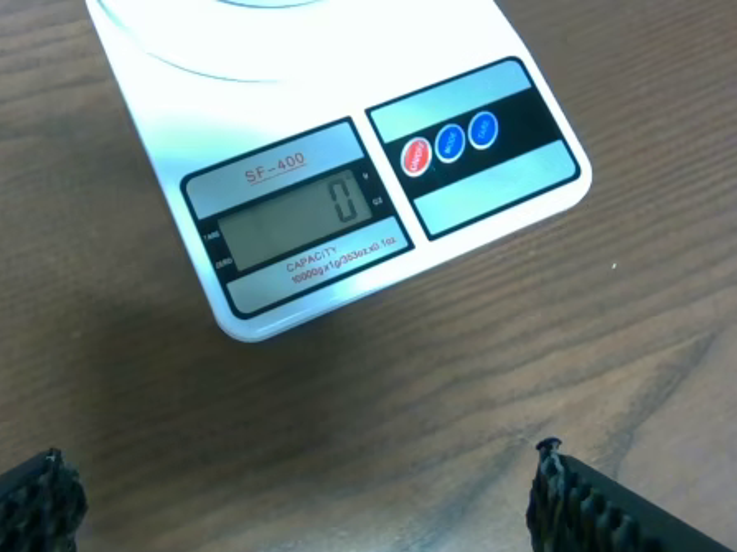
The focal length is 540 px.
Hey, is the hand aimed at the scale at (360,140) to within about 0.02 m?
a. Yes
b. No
b.
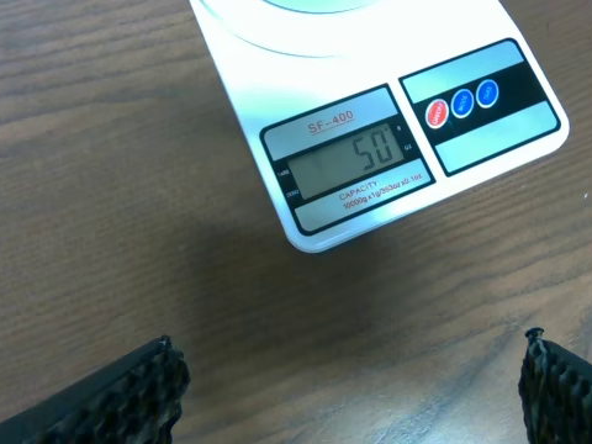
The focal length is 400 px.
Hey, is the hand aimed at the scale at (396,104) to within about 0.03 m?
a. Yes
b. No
b.
